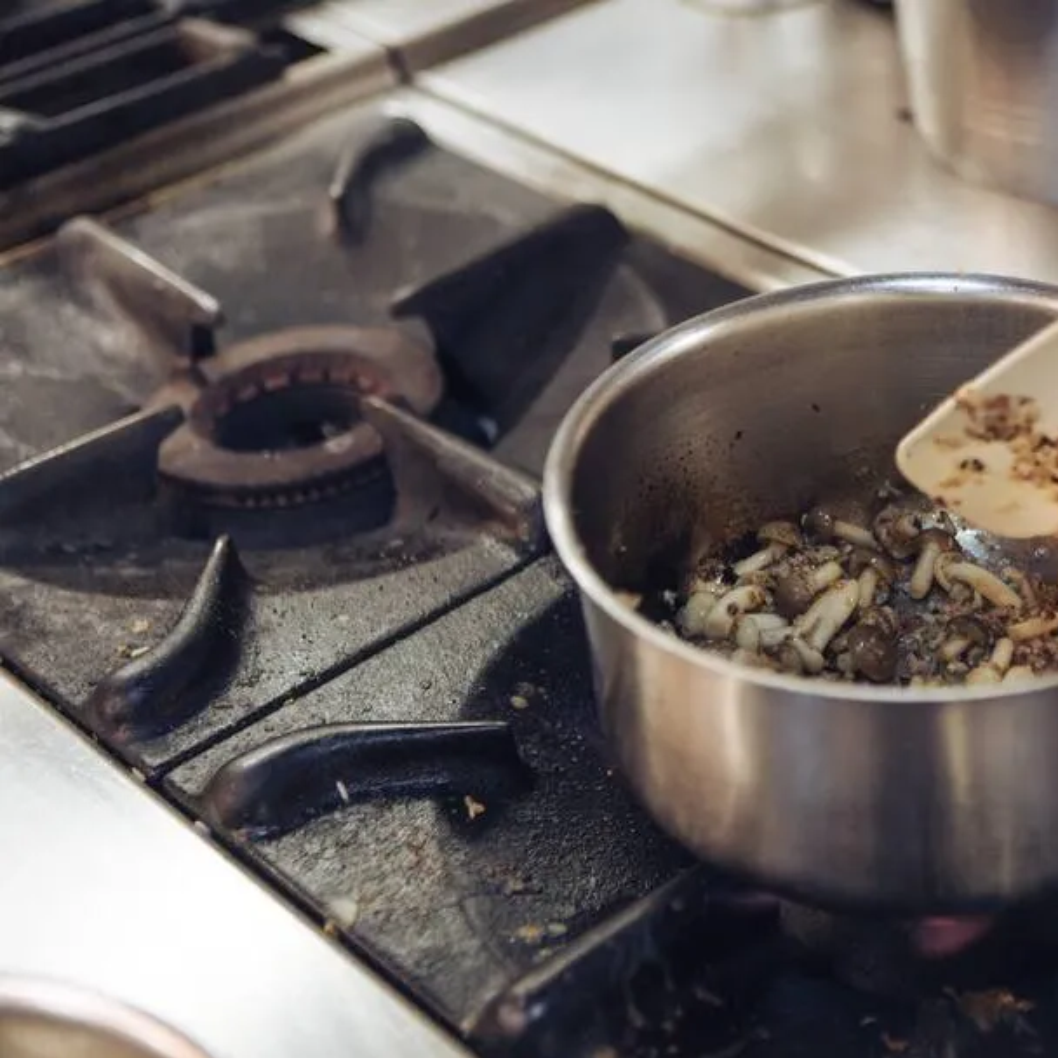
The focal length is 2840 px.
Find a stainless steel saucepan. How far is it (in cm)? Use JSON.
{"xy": [923, 745], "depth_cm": 61.2}
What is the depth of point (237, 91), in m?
1.022
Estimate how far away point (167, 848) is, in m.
0.698
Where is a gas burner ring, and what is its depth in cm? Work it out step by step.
Location: (291, 416)
Endpoints: (159, 465), (434, 362)
Size in the image = √((434 - 159)² + (465 - 362)²) = 294 px
Real size ≈ 9.0 cm
Distance from the camera = focal length × real size / size in the image = 2840 × 9.0 / 294 = 86.9 cm
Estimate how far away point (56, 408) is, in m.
0.877
